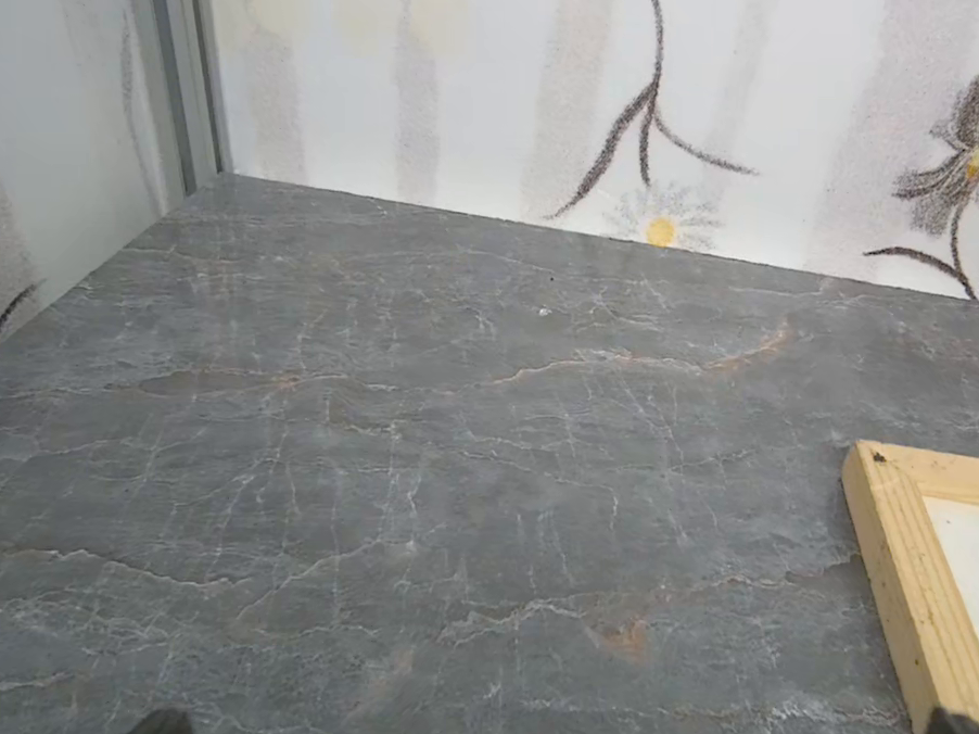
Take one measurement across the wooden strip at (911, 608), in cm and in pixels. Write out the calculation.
True span ≈ 2.7 cm
Edges: (880, 620), (959, 592)
Apparent span = √((959 − 880)² + (620 − 592)²) = 84 px
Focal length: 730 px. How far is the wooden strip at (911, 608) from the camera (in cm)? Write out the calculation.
Distance from the camera = focal length × true span ÷ apparent span = 730 × 2.7 ÷ 84 = 23.5 cm
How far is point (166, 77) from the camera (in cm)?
44.3
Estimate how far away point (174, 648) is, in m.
0.218
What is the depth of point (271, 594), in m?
0.237
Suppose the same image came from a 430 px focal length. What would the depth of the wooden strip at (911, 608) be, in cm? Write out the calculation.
Distance from the camera = focal length × true span ÷ apparent span = 430 × 2.7 ÷ 84 = 13.8 cm
